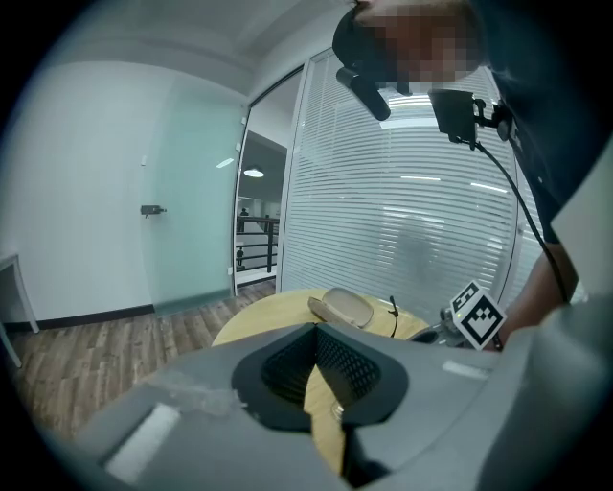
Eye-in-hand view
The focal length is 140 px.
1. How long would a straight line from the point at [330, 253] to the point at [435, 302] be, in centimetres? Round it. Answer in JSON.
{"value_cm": 52}
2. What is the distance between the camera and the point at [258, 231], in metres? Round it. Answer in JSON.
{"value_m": 2.10}
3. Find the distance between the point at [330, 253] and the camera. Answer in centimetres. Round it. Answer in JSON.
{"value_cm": 72}
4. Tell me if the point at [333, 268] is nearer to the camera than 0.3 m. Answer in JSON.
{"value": false}
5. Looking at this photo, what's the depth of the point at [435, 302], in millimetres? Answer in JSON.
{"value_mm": 453}
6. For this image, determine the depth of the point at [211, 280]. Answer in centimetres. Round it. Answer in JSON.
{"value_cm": 138}
